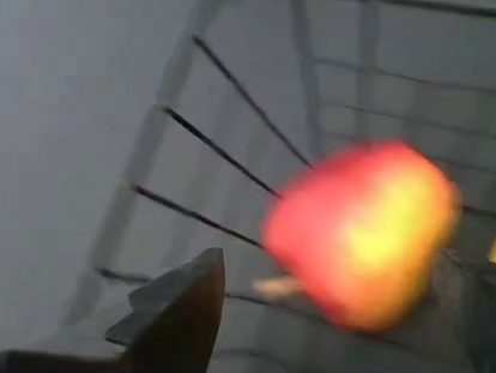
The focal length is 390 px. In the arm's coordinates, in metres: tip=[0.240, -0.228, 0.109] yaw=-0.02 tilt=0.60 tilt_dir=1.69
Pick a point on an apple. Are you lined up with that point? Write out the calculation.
Apple: pixel (363, 217)
Where the gripper would land, going straight down: (327, 275)
Gap right in the picture ≈ 0.015 m
Gap up in the picture ≈ 0.022 m
Picture right, in the arm's axes = (cos(yaw), sin(yaw)) = (cos(-0.02), sin(-0.02)) = (1.000, -0.020)
Picture up, in the arm's axes = (-sin(yaw), cos(yaw)) = (0.020, 1.000)
Move = gap right × picture right + gap up × picture up = 0.015 × (1.000, -0.020) + 0.022 × (0.020, 1.000) = (0.015, 0.022) m
Goal = tip + move = (0.240, -0.228) + (0.015, 0.022) = (0.255, -0.206) m
Length of the move = √(0.015² + 0.022²) = 0.027 m
Lined up (within 0.02 m)? 0.027 ≥ 0.02, so no
